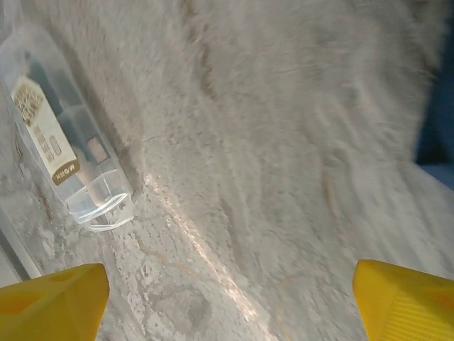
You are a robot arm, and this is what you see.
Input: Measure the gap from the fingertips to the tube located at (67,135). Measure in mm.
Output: roughly 143 millimeters
